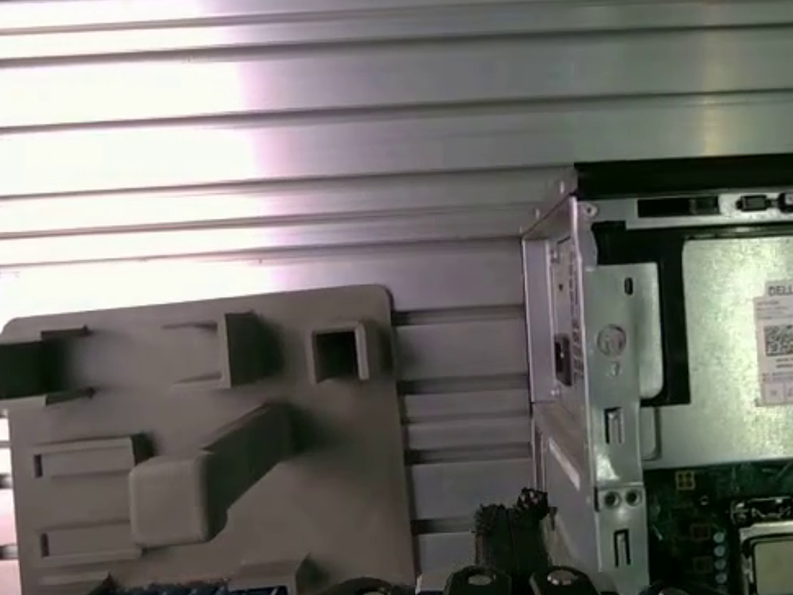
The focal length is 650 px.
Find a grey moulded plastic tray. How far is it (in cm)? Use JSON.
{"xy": [210, 447], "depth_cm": 25.1}
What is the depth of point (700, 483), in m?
0.357
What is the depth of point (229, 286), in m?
0.369
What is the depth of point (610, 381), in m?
0.202
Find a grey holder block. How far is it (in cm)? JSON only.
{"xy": [183, 492], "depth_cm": 22.3}
